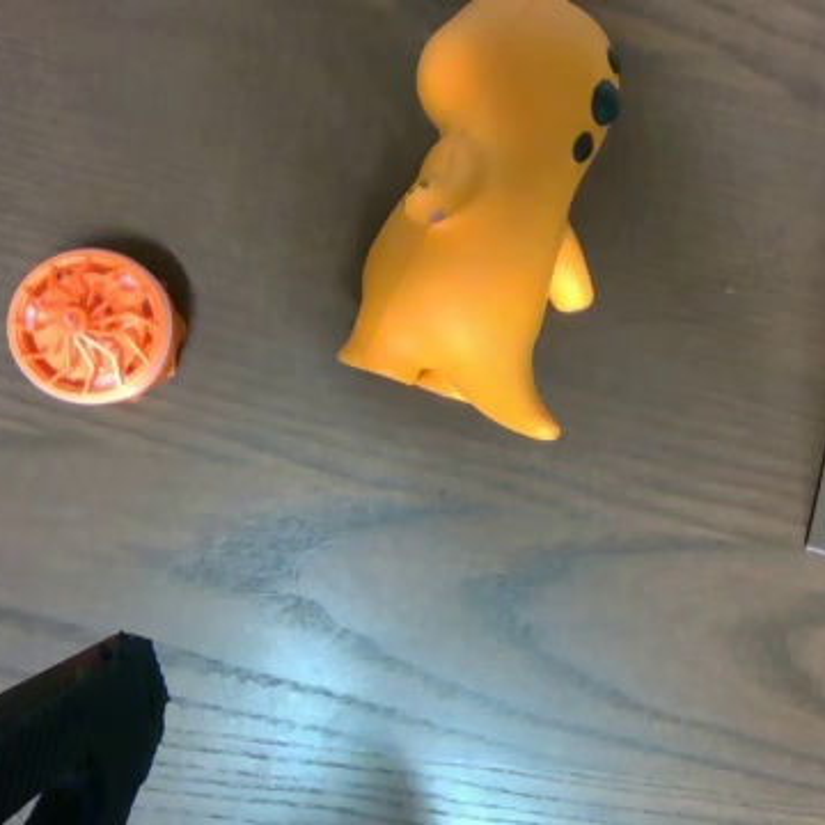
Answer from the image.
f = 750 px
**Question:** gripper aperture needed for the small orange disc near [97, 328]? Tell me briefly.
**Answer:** The estimated width of the small orange disc near [97, 328] is 5 centimeters.

